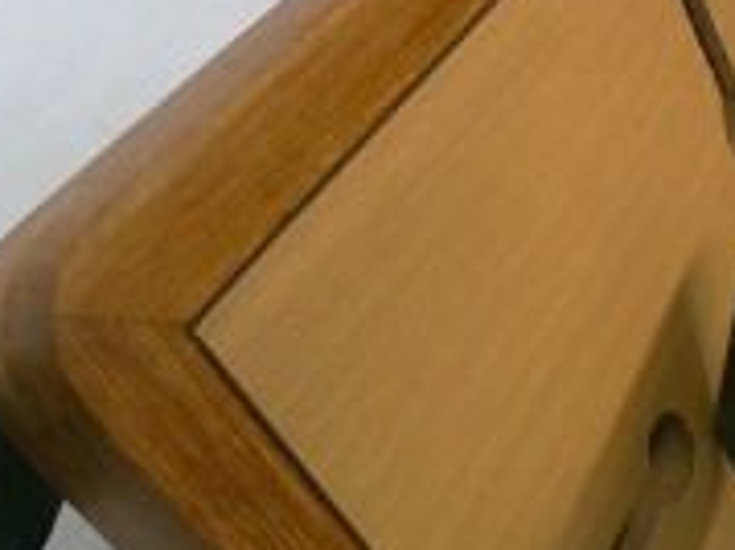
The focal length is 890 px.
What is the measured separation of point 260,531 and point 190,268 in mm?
19

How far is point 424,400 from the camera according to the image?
0.234ft

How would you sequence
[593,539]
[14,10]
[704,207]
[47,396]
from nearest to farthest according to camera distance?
[47,396] → [593,539] → [704,207] → [14,10]

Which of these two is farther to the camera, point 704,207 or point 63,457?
point 704,207

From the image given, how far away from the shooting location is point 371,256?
0.069 meters

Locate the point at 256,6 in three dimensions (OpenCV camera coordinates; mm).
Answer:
(-23, -55, 186)

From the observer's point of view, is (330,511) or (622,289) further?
(622,289)

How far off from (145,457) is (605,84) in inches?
2.39

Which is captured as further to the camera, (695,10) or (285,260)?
(695,10)

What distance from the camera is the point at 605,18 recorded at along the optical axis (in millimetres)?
94

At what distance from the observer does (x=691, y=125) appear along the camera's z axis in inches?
4.14

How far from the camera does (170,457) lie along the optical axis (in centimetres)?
6.0

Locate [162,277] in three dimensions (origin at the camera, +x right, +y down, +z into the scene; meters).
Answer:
(-0.014, 0.000, 0.059)

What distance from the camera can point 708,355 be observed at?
10.3 cm

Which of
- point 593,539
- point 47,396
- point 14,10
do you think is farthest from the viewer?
point 14,10

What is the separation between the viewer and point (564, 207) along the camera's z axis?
0.283 ft

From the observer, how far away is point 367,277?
68 millimetres

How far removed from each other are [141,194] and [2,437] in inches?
1.22

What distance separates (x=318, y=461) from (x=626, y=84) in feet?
0.183

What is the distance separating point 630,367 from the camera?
0.092m

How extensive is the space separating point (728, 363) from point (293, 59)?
2.43 inches

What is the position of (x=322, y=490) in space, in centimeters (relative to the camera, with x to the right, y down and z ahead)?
(-0.3, 1.6, 6.3)

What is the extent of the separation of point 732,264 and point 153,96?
0.107m
